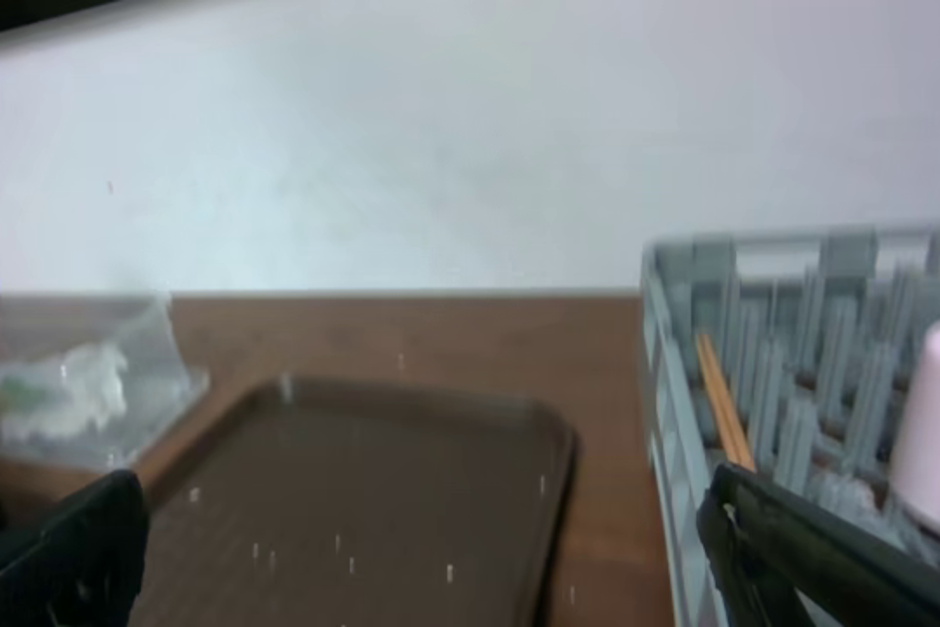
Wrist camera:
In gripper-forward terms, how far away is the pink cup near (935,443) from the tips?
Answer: Something like 133 millimetres.
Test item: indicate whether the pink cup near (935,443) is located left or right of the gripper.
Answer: The pink cup near (935,443)? right.
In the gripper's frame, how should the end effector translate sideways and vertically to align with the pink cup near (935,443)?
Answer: It's 232 millimetres right and 87 millimetres down.
